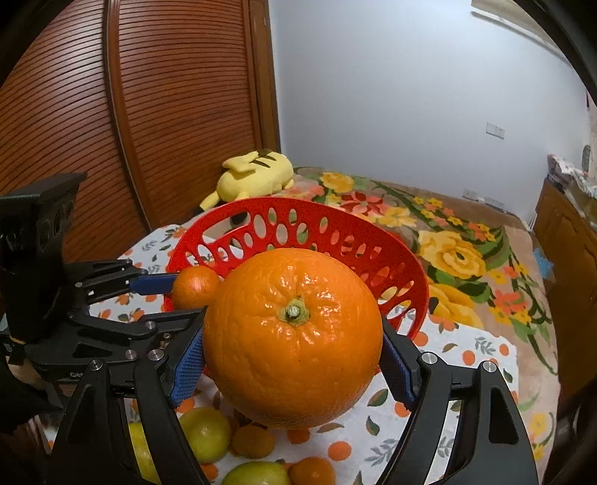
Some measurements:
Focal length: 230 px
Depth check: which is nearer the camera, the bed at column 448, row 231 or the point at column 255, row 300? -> the point at column 255, row 300
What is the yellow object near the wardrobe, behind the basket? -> It is a yellow plush toy.
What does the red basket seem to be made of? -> Red plastic
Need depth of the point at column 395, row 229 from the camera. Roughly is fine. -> 0.87 m
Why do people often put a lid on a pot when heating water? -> A lid keeps the heat in, so the water boils sooner.
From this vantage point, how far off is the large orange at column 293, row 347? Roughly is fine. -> 0.06 m
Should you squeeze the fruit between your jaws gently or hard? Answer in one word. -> Gently
